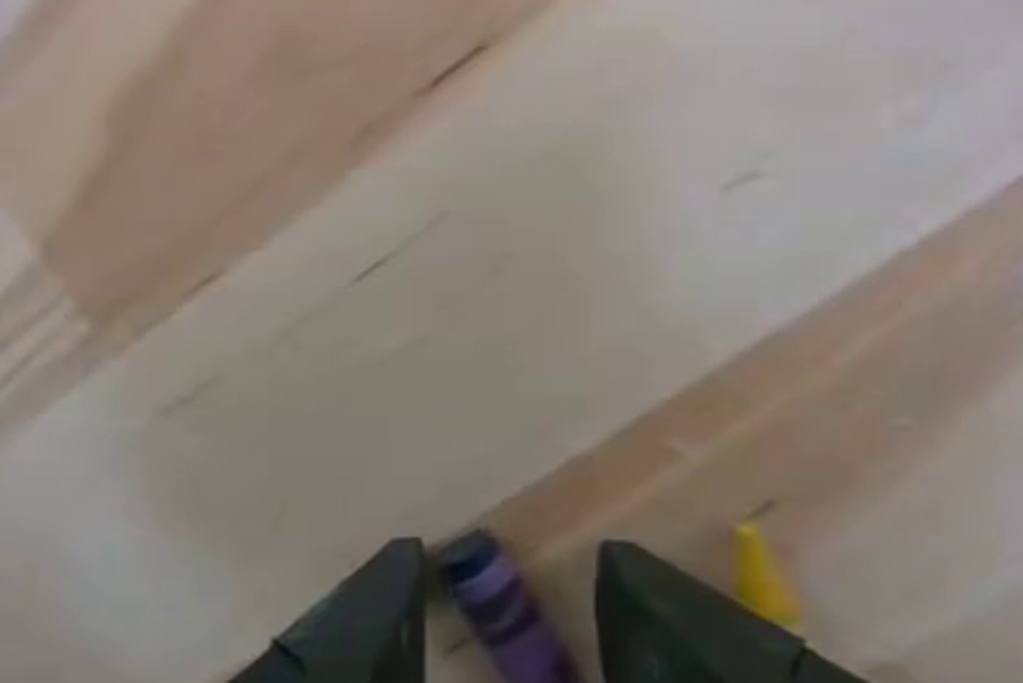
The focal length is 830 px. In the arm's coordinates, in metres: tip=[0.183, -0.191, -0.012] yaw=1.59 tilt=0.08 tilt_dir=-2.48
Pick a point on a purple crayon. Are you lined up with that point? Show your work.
Purple crayon: pixel (525, 656)
Where the gripper would land: (516, 576)
Offset right in the image ≈ 0.001 m
Offset up in the image ≈ -0.009 m
Image right, in the arm's axes = (cos(yaw), sin(yaw)) = (cos(1.59), sin(1.59)) = (-0.019, 1.000)
Image up, in the arm's axes = (-sin(yaw), cos(yaw)) = (-1.000, -0.019)
Move = offset right × image right + offset up × image up = 0.001 × (-0.019, 1.000) + (-0.009) × (-1.000, -0.019) = (0.009, 0.001) m
Goal = tip + move = (0.183, -0.191) + (0.009, 0.001) = (0.192, -0.190) m
Length of the move = √(0.009² + 0.001²) = 0.009 m
Lined up (within 0.02 m)? 0.009 < 0.02, so yes
